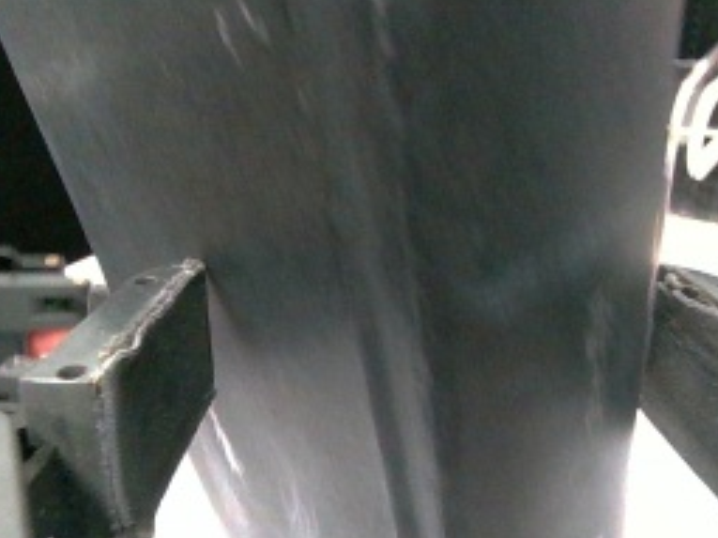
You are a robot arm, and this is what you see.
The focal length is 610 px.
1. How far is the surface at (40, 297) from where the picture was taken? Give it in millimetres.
around 234 mm
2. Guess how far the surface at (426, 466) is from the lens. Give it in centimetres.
around 9 cm
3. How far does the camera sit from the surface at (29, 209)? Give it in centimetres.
around 116 cm
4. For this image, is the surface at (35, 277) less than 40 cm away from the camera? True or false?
true
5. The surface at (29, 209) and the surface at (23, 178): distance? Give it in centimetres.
around 6 cm
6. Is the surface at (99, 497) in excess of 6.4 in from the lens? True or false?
false
